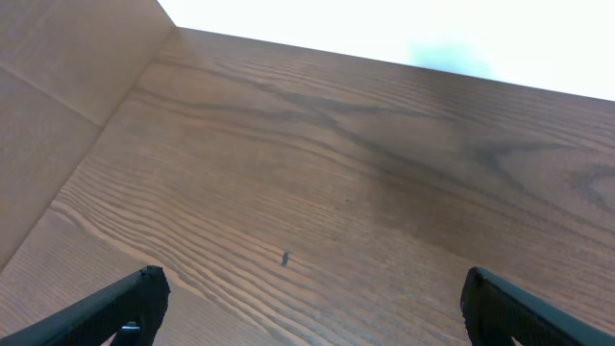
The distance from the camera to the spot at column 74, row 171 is 18.0in.
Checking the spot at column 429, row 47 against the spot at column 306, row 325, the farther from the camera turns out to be the spot at column 429, row 47.
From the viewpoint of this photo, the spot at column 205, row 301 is 13.2in away.
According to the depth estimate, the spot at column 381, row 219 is 12.9in from the camera.
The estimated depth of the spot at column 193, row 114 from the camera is 17.7in.
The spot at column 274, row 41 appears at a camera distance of 18.6in.
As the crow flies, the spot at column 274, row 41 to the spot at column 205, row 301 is 14.5in.
